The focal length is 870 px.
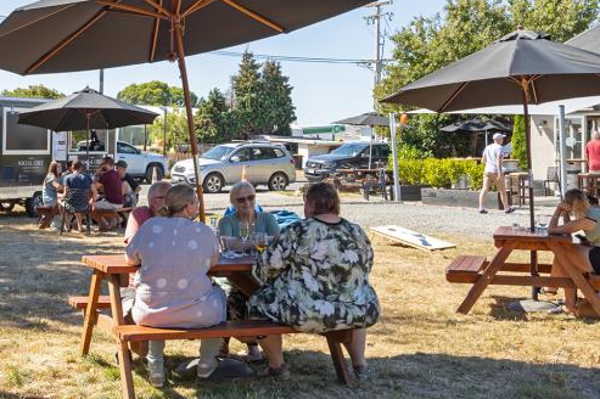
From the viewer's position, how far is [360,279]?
499 centimetres

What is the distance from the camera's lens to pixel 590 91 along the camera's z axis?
924 cm

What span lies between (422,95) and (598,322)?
2.78 metres

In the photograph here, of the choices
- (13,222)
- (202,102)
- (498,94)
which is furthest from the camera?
(202,102)

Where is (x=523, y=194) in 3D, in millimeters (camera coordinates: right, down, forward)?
(4827, -146, 19981)

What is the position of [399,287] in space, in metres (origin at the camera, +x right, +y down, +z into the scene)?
(0.96, 0.86, 8.88)

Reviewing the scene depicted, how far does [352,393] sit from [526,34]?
4416 mm

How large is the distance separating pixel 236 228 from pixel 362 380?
137 centimetres

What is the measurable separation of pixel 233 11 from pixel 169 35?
2.01ft

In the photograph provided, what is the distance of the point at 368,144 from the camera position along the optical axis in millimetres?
32068

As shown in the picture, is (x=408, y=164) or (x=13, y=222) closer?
(x=13, y=222)

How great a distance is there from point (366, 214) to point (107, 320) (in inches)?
496

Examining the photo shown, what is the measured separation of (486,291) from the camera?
346 inches

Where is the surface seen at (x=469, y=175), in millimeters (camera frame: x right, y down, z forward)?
(4360, -646, 23682)

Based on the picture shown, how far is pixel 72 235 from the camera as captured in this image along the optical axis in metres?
13.0

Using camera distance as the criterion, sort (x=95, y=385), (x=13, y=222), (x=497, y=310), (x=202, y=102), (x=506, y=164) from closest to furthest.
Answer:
(x=95, y=385), (x=497, y=310), (x=13, y=222), (x=506, y=164), (x=202, y=102)

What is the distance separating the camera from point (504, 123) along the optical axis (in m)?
32.8

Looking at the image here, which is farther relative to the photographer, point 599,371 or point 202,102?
point 202,102

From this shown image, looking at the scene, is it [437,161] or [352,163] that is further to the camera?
[352,163]

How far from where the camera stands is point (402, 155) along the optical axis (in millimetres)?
29654

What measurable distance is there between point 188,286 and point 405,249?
7649 millimetres

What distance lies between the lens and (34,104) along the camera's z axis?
16.0 m

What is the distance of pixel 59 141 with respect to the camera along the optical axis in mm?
16566
